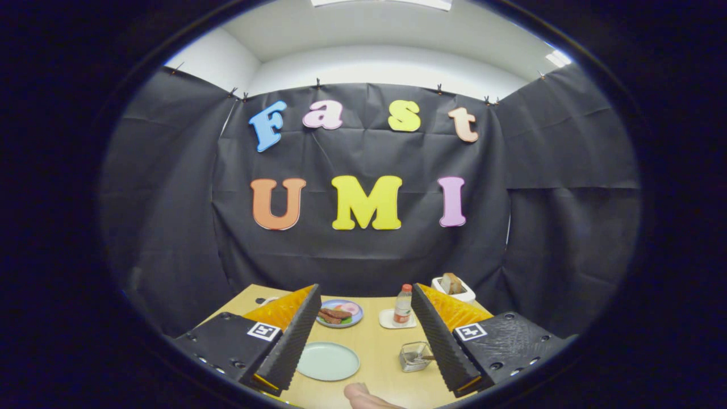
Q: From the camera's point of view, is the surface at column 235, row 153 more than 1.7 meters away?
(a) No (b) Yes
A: a
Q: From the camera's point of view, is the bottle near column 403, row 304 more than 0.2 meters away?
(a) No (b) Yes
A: b
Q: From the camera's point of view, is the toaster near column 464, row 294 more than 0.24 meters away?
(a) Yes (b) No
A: a
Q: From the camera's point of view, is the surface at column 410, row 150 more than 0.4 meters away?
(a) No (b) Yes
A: b
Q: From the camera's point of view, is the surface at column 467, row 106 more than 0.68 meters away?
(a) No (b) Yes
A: b
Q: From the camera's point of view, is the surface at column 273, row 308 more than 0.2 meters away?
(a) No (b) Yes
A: a
